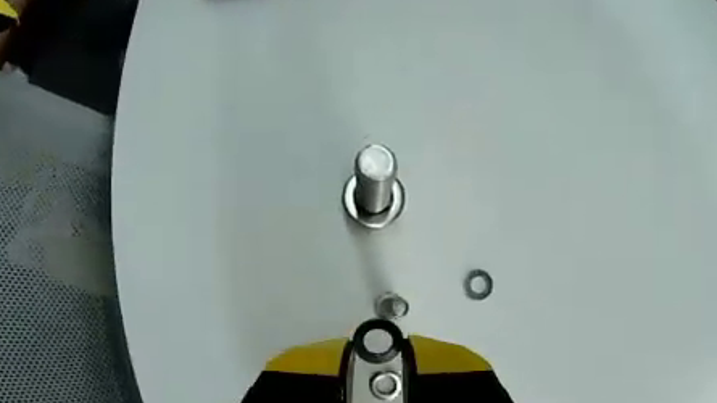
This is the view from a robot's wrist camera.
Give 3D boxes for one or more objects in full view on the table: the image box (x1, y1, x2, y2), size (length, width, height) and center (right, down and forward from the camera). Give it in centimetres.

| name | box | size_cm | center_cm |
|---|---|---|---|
| silver metal bolt | [354, 143, 396, 216] | [1.8, 1.7, 6.8] | [0.8, -0.6, 18.2] |

